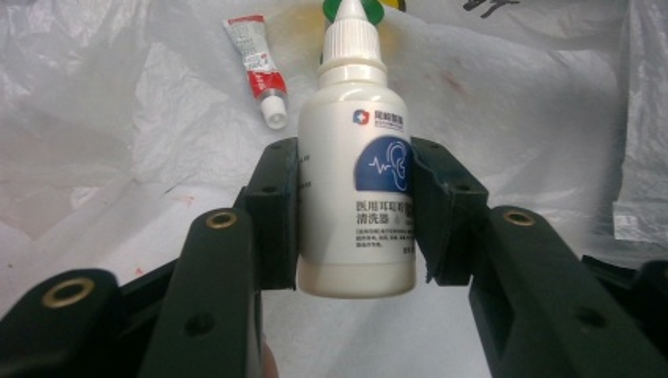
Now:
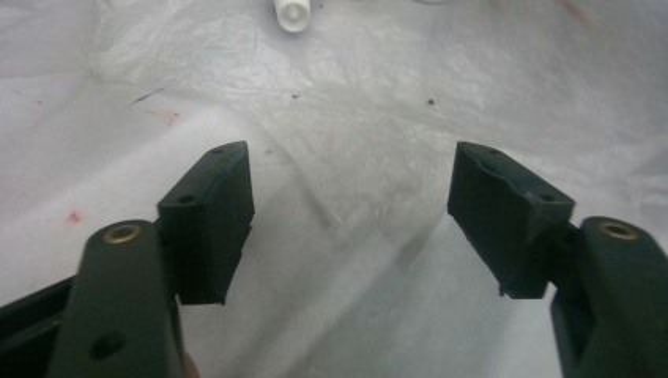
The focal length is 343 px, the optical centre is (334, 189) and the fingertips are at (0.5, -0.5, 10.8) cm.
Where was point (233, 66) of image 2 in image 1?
[226, 163]
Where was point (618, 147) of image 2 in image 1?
[484, 178]
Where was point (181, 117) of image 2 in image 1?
[196, 200]
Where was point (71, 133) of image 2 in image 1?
[126, 219]
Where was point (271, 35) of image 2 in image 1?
[250, 138]
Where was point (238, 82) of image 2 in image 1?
[230, 173]
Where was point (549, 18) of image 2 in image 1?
[437, 93]
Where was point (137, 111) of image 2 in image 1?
[167, 199]
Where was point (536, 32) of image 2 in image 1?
[429, 105]
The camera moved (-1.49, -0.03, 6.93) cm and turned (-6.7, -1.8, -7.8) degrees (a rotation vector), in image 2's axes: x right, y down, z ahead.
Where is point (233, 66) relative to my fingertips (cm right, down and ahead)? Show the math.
In image 1: (226, 163)
Lens distortion: small
Without the rotation = (226, 163) rotated by (6.7, 1.8, 7.8) degrees = (243, 109)
Parallax in y = 109 - 66 = 43 px
Pixels from centre = 109 - 189 = -80 px
Depth = (focal length * move down - pixels from centre * move ahead) / parallax = (343 * (-0.03) - (-80) * 6.93) / 43 = (-10.29 - (-554.4)) / 43 = 544.11 / 43 = 12.7 cm
Right of the camera = (x - centre x) * depth / focal length = (233 - 334) * 12.7 / 343 = -3.7 cm
Down from the camera = (y - centre y) * depth / focal length = (66 - 189) * 12.7 / 343 = -4.6 cm
From the fingertips = (right, down, depth) - fingertips = (-3.7, -4.6, 12.7) - (0.5, -0.5, 10.8) = (-4.2, -4.1, 1.9) cm
Would the fingertips close on that exact spot? no
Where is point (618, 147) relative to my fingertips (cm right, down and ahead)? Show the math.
In image 1: (484, 178)
Lens distortion: small
Without the rotation = (484, 178) rotated by (6.7, 1.8, 7.8) degrees = (501, 159)
Parallax in x = 501 - 618 = -117 px
Pixels from centre = 501 - 334 = 167 px
Depth = (focal length * move right - pixels from centre * move ahead) / parallax = (343 * (-1.49) - 167 * 6.93) / (-117) = (-511.07 - 1157.31) / (-117) = -1668.38 / (-117) = 14.3 cm
Right of the camera ≈ 12.0 cm
Down from the camera ≈ -1.8 cm
From the fingertips = (right, down, depth) - fingertips = (12.0, -1.8, 14.3) - (0.5, -0.5, 10.8) = (11.5, -1.3, 3.5) cm
Would the fingertips close on that exact spot? no
